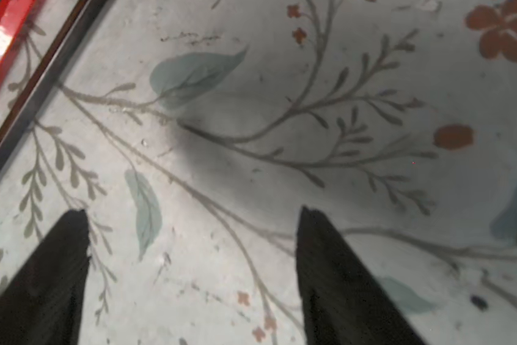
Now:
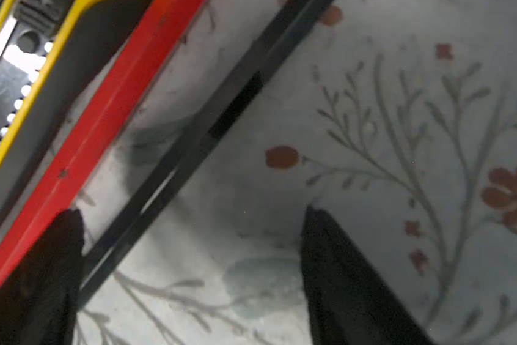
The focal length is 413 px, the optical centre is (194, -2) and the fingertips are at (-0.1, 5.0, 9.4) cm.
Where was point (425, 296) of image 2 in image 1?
[306, 65]
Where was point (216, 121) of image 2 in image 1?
out of view
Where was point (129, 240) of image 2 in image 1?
[69, 51]
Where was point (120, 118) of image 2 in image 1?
out of view
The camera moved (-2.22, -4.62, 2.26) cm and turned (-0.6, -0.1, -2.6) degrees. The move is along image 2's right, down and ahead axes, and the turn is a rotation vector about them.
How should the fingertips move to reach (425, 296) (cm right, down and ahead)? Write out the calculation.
In image 1: (306, 65)
Lens distortion: small
Without the rotation = (306, 65) rotated by (0.6, 0.1, 2.6) degrees = (304, 66)
Shift in y = 66 - 296 = -230 px
Pixels from centre = 66 - (-2) = 68 px
Depth = (focal length * move down - pixels from centre * move ahead) / shift = (413 * (-4.62) - 68 * 2.26) / (-230) = (-1908.06 - 153.68) / (-230) = -2061.74 / (-230) = 9.0 cm
Right of the camera ~ 5.1 cm
Down from the camera ~ 6.1 cm
From the fingertips = (right, down, depth) - fingertips = (5.1, 6.1, 9.0) - (-0.1, 5.0, 9.4) = (5.2, 1.1, -0.4) cm
Between the fingers? no
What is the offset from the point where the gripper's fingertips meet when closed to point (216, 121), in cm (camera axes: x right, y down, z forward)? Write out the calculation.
In image 1: out of view, so can't triangulate
Estimated depth ~ 10.0 cm
Right of the camera ~ 0.5 cm
Down from the camera ~ 2.8 cm
From the fingertips = (right, down, depth) - fingertips = (0.5, 2.8, 10.0) - (-0.1, 5.0, 9.4) = (0.6, -2.2, 0.6) cm
Between the fingers? no
